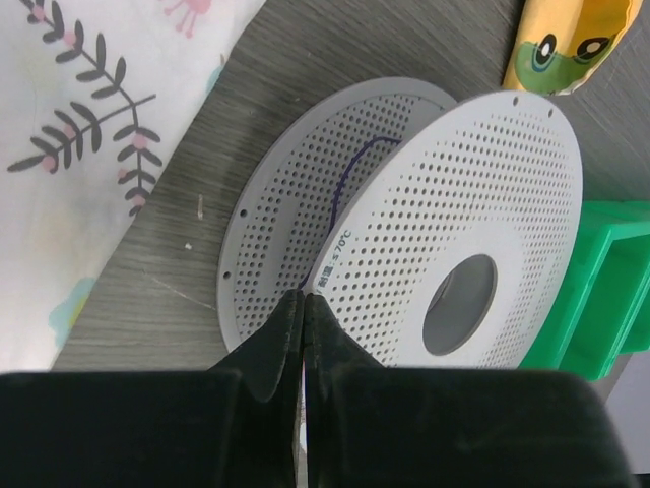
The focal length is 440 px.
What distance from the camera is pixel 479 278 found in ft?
0.717

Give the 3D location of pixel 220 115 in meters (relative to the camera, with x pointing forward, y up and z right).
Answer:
(0.174, 0.051, -0.042)

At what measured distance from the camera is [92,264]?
14.4 cm

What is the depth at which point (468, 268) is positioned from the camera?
0.705 ft

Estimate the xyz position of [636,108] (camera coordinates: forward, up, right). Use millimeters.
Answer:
(410, 124, 285)

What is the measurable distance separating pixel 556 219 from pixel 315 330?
0.182m

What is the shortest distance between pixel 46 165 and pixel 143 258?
60 mm

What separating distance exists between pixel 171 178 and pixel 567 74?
253mm

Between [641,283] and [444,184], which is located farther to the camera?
[641,283]

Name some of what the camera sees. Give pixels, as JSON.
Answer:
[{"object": "cable", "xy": [334, 205]}]

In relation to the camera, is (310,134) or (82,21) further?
(310,134)

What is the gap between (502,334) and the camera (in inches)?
9.65

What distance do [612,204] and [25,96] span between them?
46.2cm

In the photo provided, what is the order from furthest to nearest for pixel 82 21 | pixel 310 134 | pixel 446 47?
1. pixel 446 47
2. pixel 310 134
3. pixel 82 21

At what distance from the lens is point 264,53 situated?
17.5cm

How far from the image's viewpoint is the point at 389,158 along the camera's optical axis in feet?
0.466

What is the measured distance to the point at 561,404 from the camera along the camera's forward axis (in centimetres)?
3.3

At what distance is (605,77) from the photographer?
0.355 m
